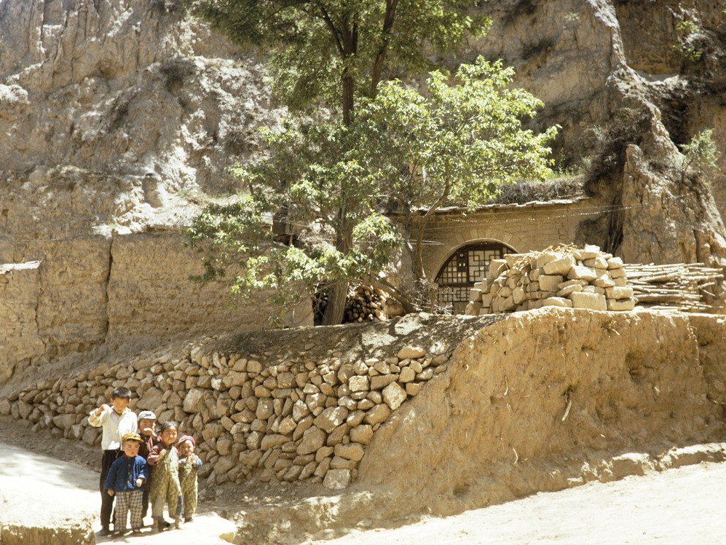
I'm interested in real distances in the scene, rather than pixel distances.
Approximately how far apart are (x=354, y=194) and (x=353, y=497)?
3622 mm

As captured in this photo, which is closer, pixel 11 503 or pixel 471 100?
pixel 11 503

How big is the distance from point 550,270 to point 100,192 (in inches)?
459

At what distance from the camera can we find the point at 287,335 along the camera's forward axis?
8.09m

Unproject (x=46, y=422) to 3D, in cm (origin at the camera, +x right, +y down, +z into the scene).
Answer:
(-397, 188, 843)

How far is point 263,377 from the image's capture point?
7.62 metres

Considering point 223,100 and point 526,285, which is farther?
point 223,100

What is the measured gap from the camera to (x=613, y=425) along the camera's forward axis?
7.80m

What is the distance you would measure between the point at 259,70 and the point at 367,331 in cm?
1230

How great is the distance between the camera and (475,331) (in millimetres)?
7294

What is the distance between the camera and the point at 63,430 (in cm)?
839

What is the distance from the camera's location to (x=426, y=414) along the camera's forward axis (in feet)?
22.9

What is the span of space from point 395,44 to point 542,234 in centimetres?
587

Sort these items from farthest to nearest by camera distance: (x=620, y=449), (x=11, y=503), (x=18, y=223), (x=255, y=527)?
(x=18, y=223)
(x=620, y=449)
(x=255, y=527)
(x=11, y=503)

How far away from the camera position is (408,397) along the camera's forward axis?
7.16 metres

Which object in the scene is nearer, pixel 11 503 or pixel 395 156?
pixel 11 503

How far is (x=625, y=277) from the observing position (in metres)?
9.03

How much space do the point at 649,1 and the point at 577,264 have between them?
12.2 metres

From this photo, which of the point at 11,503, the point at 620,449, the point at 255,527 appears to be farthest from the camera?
the point at 620,449

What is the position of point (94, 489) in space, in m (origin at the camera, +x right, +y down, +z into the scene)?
(-2.69, 2.17, 6.74)

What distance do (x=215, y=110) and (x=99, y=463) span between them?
11.8 m

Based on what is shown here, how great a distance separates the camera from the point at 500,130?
29.3ft

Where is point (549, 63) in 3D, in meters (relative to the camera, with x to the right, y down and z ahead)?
(4.71, -5.28, 17.29)
